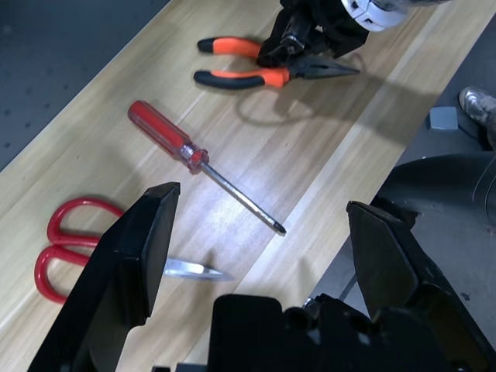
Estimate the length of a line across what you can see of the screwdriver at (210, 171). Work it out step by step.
Physical size ≈ 18.4 cm
Edge pixels: (131, 105), (284, 233)
Size in pixels = sqrt((284 - 131)^2 + (233 - 105)^2) = 199 px
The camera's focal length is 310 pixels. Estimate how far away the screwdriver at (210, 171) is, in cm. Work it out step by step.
Distance from the camera = focal length * physical size / size in pixels = 310 * 18.4 / 199 = 28.7 cm
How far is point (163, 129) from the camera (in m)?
0.279
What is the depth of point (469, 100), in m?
0.861
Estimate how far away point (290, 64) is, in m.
0.282
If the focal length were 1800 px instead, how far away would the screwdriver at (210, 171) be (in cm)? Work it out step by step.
Distance from the camera = focal length * physical size / size in pixels = 1800 * 18.4 / 199 = 166.4 cm
